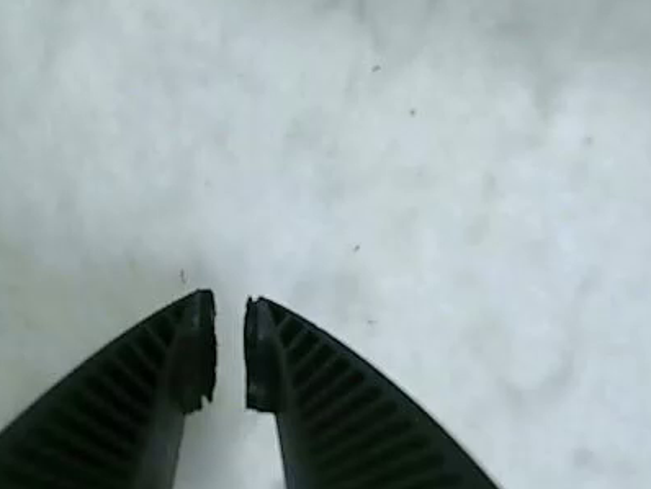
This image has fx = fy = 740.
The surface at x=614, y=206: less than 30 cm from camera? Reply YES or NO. YES
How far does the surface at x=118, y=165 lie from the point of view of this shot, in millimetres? 153 mm.
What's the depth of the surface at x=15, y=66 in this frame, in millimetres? 152 mm from the camera.
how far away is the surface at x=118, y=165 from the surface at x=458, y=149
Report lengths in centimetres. Roughly 7.3 cm.
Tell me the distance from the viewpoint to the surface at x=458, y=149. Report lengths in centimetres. It's 16.1 cm away.
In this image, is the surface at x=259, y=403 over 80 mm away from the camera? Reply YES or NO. YES
